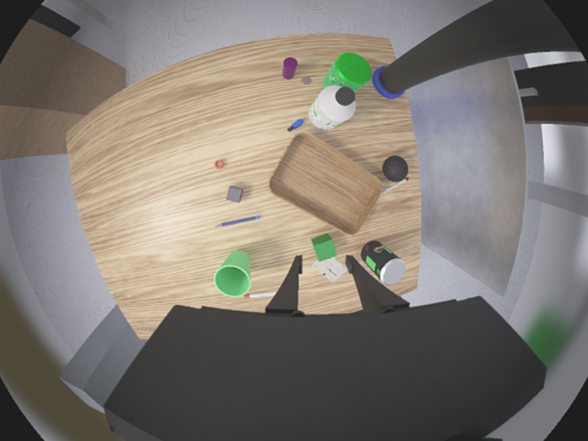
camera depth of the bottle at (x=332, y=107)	0.301 m.
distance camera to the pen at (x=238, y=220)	0.454 m.
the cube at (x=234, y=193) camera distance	0.417 m.
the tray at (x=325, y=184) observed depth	0.458 m.
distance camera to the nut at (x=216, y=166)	0.417 m.
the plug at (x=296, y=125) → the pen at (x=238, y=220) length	0.244 m.
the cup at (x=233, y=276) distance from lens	0.459 m.
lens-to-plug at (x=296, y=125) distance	0.406 m.
